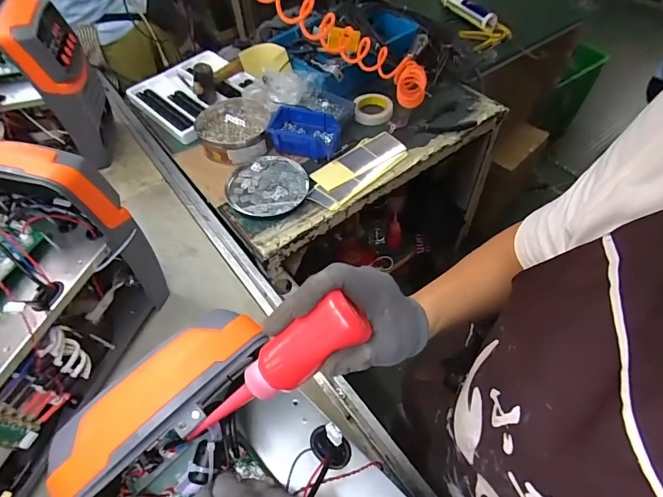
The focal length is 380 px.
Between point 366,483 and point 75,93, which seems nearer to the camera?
point 366,483

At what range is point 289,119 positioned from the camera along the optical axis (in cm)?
100.4

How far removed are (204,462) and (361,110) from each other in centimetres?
97.5

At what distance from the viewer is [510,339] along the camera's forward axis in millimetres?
267

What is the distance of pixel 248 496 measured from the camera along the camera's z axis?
0.888 feet

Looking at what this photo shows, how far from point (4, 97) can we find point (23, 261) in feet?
1.799

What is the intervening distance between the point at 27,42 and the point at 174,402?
0.846 m

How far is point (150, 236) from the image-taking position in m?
0.869

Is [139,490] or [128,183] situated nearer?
[139,490]

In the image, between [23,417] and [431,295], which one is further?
[23,417]

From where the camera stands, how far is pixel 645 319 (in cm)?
18.9

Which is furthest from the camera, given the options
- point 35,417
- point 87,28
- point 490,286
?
point 87,28

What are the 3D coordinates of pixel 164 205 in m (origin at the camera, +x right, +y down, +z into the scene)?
(-0.405, -0.104, 0.936)

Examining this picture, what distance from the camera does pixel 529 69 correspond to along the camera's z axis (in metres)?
1.632

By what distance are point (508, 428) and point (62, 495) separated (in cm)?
32.3

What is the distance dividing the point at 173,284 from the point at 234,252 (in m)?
0.137

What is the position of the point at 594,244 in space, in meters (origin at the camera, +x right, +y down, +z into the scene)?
(0.162, -0.002, 0.234)

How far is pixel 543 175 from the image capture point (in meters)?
2.008

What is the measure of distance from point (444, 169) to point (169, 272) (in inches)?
34.11

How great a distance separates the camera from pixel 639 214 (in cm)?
21.1

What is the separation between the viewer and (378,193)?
918 mm

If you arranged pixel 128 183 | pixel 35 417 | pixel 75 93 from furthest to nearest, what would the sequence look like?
pixel 128 183 → pixel 75 93 → pixel 35 417

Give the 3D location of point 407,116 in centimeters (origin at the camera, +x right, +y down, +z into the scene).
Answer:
(20.5, -35.5, 104.5)
